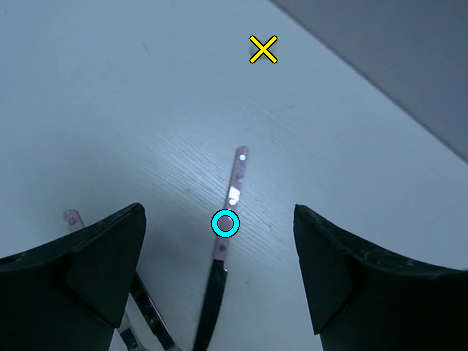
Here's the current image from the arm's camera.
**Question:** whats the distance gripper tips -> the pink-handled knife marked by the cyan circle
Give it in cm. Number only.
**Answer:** 13.8

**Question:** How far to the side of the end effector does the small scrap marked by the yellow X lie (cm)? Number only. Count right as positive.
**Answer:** 4.1

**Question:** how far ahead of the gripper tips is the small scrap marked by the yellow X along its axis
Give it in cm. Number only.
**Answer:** 21.5

